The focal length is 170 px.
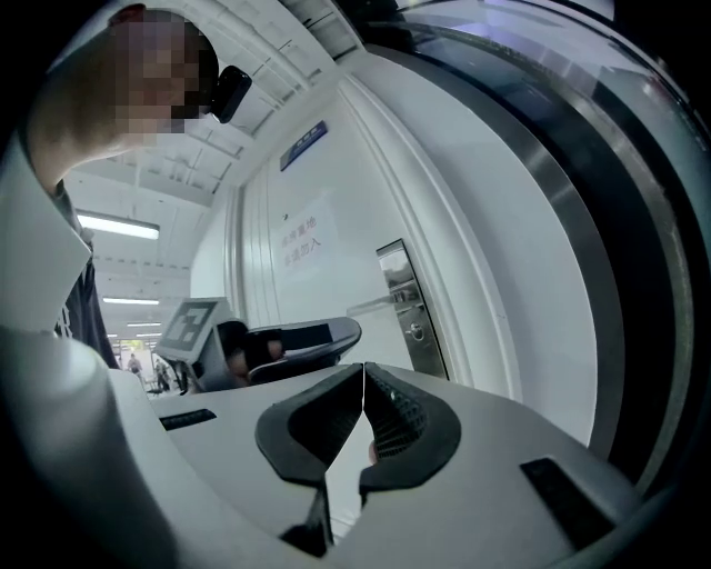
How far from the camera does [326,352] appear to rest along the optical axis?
0.427ft

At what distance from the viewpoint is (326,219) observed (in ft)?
1.629

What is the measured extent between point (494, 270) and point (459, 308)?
91mm

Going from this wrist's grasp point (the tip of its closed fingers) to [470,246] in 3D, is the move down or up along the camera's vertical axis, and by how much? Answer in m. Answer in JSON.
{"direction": "up", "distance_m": 0.113}

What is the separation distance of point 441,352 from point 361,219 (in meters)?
0.372

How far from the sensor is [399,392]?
0.223 feet

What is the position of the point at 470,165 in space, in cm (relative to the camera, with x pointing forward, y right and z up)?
(26.8, 23.4, 24.2)

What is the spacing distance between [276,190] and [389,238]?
24.26 inches

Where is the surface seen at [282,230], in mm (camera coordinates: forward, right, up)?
(604, -290, 197)

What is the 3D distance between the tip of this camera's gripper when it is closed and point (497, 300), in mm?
258

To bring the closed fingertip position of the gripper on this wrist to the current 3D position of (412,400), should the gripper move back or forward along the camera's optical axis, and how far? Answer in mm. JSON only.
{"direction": "back", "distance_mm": 46}

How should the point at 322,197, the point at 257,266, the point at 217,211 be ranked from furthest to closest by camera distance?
1. the point at 217,211
2. the point at 257,266
3. the point at 322,197

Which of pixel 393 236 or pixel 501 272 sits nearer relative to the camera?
pixel 501 272

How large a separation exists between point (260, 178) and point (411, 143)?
851mm

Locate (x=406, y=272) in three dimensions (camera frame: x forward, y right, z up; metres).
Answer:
(0.358, 0.106, 0.019)

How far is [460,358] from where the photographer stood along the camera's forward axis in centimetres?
27.0

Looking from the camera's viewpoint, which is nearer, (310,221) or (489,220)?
(489,220)

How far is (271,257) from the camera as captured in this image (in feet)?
2.052

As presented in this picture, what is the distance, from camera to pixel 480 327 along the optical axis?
23.7cm

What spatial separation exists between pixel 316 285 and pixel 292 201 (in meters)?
0.362

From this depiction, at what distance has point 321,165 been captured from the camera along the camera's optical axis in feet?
1.765

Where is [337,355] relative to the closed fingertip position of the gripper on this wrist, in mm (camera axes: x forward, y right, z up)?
(31, -11, -11)

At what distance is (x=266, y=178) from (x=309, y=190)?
420 millimetres

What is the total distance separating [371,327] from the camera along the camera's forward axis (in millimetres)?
397

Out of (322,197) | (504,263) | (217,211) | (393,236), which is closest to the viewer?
(504,263)

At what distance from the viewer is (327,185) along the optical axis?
51.0 centimetres

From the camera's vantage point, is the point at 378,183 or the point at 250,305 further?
the point at 250,305
